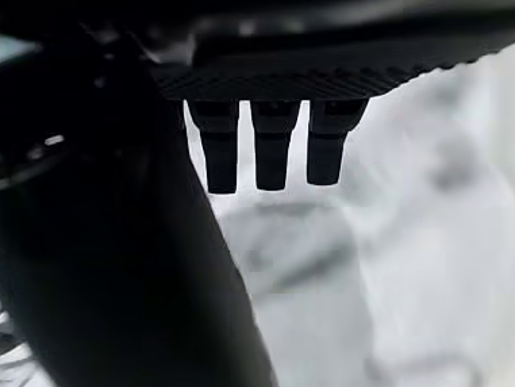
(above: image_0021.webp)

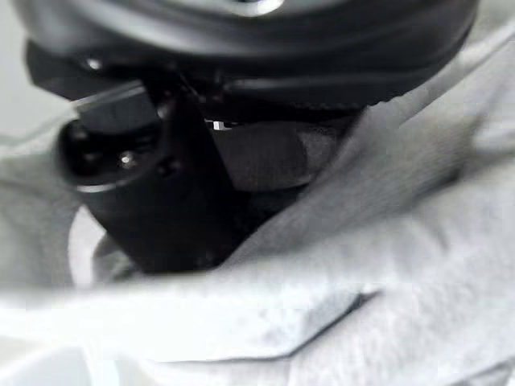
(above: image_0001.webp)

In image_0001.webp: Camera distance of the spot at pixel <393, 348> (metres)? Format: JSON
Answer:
{"result_m": 0.054}
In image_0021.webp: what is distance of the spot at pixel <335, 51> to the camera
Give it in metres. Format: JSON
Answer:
{"result_m": 0.070}
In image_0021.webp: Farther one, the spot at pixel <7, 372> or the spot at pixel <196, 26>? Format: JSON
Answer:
{"result": "spot at pixel <7, 372>"}
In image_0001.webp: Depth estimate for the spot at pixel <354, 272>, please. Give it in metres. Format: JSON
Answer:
{"result_m": 0.056}
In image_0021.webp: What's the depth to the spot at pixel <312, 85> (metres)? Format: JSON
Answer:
{"result_m": 0.080}
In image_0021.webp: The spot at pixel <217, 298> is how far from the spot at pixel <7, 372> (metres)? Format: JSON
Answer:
{"result_m": 0.197}
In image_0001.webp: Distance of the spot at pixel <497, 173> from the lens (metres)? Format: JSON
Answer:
{"result_m": 0.060}
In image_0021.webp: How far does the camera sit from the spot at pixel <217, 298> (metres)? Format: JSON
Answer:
{"result_m": 0.079}
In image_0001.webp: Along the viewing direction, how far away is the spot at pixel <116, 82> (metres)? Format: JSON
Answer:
{"result_m": 0.045}
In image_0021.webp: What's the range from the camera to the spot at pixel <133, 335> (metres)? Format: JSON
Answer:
{"result_m": 0.072}
